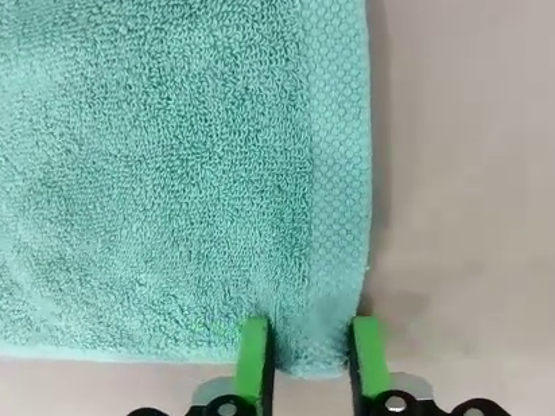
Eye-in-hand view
sensor-to-tan desk at (542, 88) distance (mm) ... 121
depth at the green towel at (112, 115) (mm) ... 140
point (552, 73) or point (107, 132) farther away ... point (107, 132)
farther from lens, point (80, 19) or point (231, 298) ... point (231, 298)
point (108, 275) camera distance (mm) ... 159
point (236, 339) depth (from camera) (mm) ... 161
